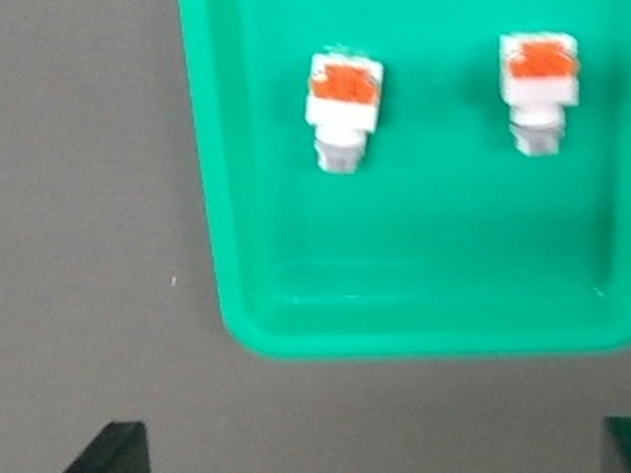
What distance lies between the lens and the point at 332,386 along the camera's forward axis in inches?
20.69

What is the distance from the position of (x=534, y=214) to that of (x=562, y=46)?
110mm

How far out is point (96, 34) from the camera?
44.9 centimetres

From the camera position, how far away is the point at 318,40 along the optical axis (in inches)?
17.00

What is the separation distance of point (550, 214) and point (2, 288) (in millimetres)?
348

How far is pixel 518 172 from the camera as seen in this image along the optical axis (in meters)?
0.447

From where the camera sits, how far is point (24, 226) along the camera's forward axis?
50.6 cm

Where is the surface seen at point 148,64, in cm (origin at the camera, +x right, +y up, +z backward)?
(-9.4, 9.9, -45.2)

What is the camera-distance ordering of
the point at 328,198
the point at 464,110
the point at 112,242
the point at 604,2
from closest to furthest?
the point at 604,2 < the point at 464,110 < the point at 328,198 < the point at 112,242

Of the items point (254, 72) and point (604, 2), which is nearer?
point (604, 2)

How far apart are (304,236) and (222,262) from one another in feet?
0.170

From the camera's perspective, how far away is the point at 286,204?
18.69 inches

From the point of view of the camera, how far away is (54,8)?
0.446 meters

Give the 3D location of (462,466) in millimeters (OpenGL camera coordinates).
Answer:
(103, -159, -540)

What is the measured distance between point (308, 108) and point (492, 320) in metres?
0.173

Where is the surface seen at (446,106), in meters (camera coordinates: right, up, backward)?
(0.075, 0.075, -0.437)

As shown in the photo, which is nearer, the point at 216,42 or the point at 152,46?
the point at 216,42

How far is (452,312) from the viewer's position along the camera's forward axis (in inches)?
18.91

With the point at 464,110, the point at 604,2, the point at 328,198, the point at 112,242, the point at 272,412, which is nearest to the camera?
the point at 604,2

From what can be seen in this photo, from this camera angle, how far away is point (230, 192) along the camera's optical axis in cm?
45.0

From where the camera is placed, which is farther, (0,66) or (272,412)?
(272,412)

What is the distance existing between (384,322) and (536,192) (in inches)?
4.84

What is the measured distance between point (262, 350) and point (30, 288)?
156 millimetres
